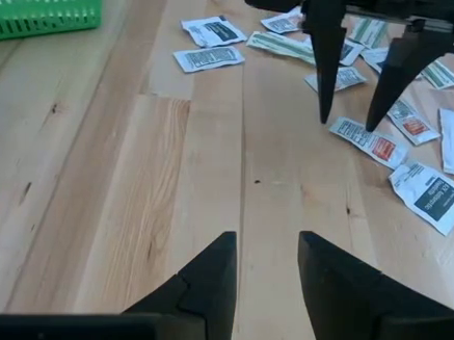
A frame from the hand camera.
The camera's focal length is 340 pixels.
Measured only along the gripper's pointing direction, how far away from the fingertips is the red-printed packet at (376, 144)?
18.2 centimetres.
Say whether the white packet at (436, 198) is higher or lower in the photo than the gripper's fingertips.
Higher.
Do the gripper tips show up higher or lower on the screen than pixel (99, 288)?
Higher.
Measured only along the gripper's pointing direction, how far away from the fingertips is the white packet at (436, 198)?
14.2 centimetres.
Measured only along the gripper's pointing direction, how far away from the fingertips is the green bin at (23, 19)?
22.6 centimetres.
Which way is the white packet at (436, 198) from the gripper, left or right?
Right.
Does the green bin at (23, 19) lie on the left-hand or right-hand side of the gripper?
Left.
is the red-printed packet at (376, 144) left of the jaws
No.
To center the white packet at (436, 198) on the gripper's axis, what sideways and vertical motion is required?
14.0 centimetres right, then 3.7 centimetres down.
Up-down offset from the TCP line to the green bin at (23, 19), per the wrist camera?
9.6 centimetres up.
